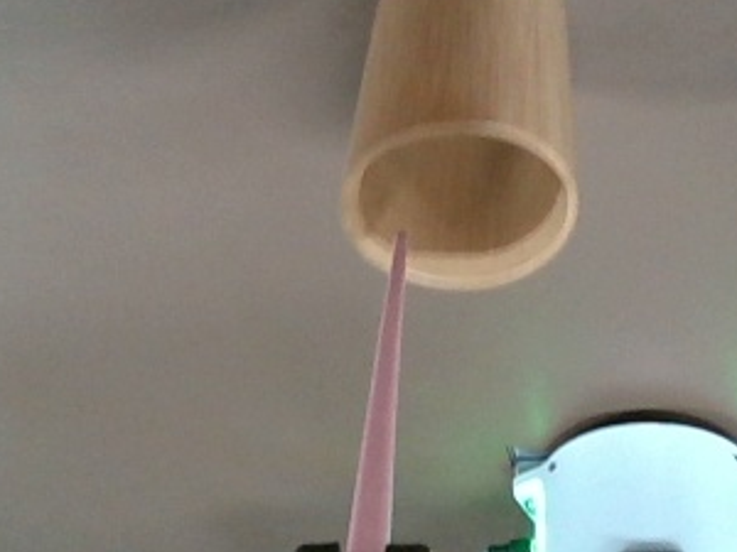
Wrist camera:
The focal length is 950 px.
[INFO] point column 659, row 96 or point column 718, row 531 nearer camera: point column 659, row 96
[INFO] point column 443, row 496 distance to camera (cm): 74.3
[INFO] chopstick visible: True.
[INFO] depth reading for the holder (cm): 30.1
